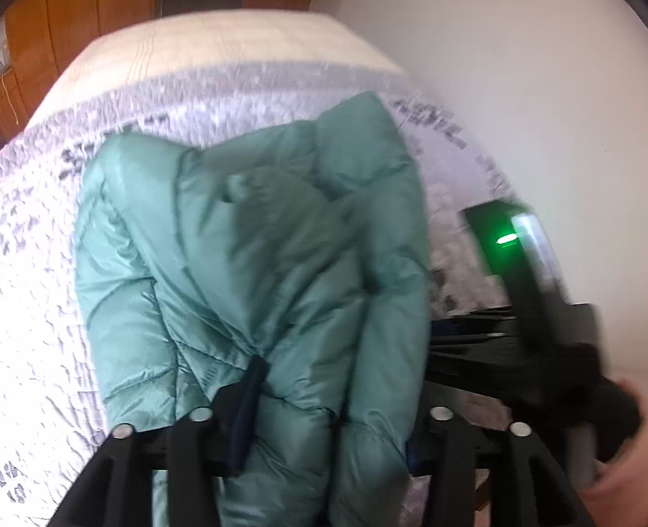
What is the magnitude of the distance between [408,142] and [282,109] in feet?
0.734

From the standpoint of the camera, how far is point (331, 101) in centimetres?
45.6

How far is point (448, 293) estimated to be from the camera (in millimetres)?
318

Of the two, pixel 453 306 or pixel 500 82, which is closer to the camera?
pixel 453 306

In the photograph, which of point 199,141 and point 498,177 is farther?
point 498,177

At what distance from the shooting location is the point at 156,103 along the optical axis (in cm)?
35.6

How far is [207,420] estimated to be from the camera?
68 millimetres

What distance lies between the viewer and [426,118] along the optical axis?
1.738 feet

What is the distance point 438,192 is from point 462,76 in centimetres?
48.9

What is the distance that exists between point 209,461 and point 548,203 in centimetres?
71.5

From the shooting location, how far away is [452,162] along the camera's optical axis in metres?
0.467

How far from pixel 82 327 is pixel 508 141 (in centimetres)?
85.0

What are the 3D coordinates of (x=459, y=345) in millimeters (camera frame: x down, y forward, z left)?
(46, 144, -79)

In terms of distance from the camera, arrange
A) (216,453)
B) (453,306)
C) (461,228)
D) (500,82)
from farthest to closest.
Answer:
(500,82) > (461,228) > (453,306) > (216,453)

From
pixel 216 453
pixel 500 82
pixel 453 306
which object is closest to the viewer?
pixel 216 453

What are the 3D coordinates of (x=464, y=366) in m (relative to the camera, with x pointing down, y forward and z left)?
(0.056, 0.135, -0.080)

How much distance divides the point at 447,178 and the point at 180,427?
0.491m

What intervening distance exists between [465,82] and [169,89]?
0.710m

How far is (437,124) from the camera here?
53.4cm

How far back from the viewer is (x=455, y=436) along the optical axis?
0.201 ft

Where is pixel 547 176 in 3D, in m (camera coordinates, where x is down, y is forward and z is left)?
(-0.214, 0.465, -0.509)

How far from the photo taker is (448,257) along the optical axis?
34.6 centimetres

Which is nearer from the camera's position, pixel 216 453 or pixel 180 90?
pixel 216 453
